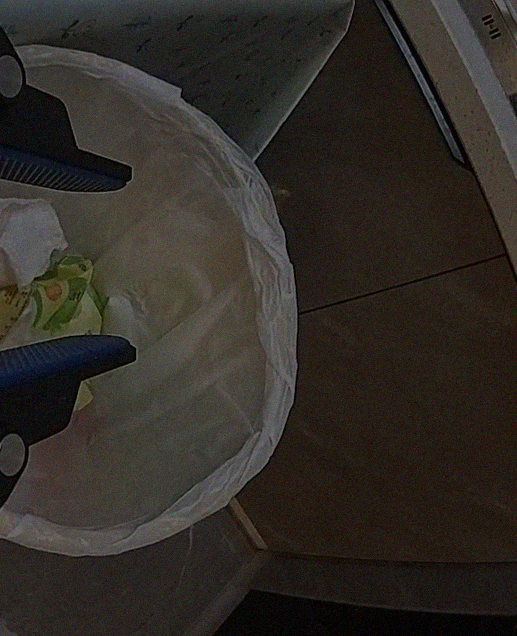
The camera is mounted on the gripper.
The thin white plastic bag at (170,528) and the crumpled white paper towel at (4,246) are 231 mm apart.
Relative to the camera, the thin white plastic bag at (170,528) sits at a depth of 240 mm.
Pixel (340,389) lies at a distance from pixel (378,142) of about 360 mm.
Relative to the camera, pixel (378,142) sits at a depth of 582 mm.
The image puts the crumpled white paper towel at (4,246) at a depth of 357 mm.
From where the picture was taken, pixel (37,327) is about 330 mm away.
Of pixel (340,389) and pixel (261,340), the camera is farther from pixel (340,389).
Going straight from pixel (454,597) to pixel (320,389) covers 417 mm.
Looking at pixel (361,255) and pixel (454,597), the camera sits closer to pixel (361,255).
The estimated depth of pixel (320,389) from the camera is 812 mm.
